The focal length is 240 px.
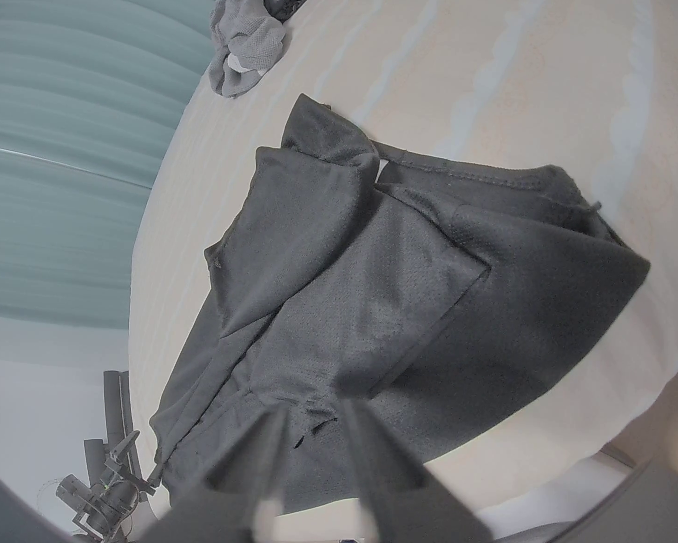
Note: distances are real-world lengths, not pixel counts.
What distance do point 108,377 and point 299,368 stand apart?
2.61m

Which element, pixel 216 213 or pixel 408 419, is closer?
pixel 408 419

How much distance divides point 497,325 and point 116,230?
6.702ft

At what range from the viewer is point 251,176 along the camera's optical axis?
0.24m

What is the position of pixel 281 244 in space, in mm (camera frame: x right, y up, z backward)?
(-39, 18, -161)

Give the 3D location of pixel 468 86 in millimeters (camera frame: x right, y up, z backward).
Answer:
(75, 102, -108)

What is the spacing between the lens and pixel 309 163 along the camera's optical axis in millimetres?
153

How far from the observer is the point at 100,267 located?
4.335 ft

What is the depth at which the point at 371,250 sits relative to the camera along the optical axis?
0.12 meters

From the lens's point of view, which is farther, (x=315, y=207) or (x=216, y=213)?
(x=216, y=213)

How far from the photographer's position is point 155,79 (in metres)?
0.88

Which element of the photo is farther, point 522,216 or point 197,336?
point 197,336

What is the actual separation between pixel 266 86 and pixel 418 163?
0.905 ft

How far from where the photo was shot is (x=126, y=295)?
163.0 centimetres

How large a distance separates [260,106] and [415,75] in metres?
0.22

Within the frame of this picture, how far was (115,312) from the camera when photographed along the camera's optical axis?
164.3 cm

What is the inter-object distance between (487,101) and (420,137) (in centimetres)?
4.2

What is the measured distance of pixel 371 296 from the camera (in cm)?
11.3

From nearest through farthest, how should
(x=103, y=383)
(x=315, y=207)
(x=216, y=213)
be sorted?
1. (x=315, y=207)
2. (x=216, y=213)
3. (x=103, y=383)

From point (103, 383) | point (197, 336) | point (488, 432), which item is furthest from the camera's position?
point (103, 383)

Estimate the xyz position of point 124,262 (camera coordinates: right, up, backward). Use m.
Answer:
(-1.671, 0.084, -1.453)

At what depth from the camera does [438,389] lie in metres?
0.09

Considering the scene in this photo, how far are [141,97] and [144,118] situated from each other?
0.430 ft
